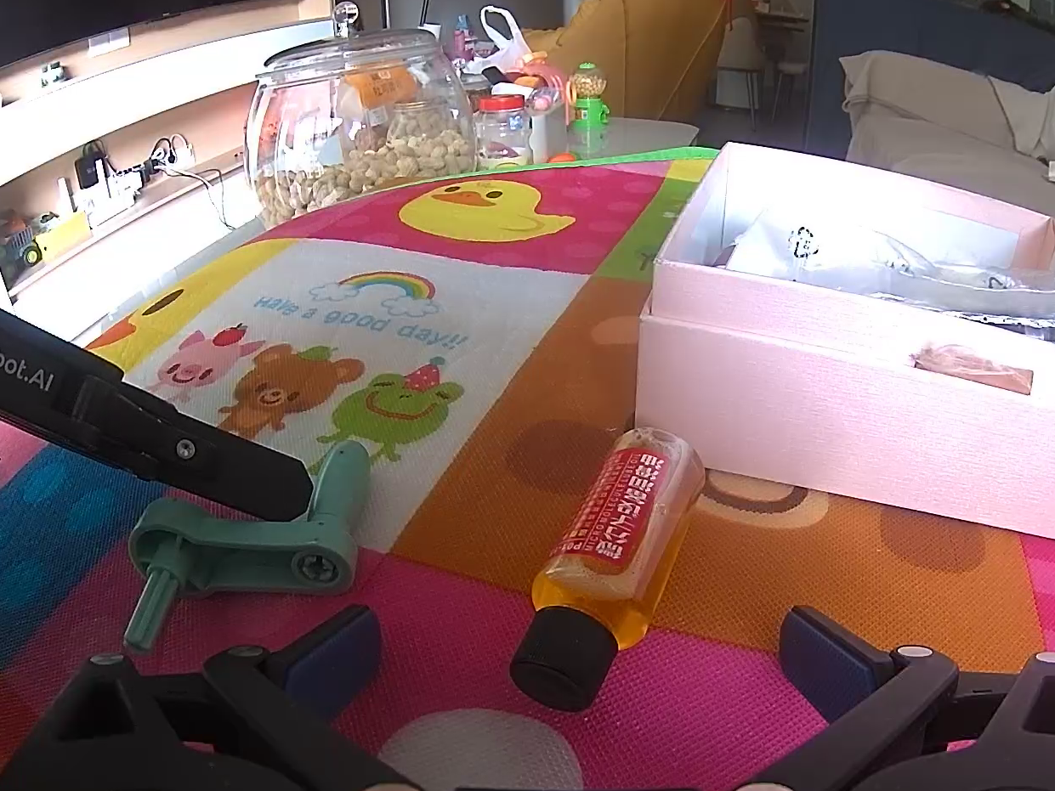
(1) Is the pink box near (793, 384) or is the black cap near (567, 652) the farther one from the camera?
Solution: The pink box.
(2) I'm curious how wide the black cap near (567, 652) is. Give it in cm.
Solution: Around 2.0 cm.
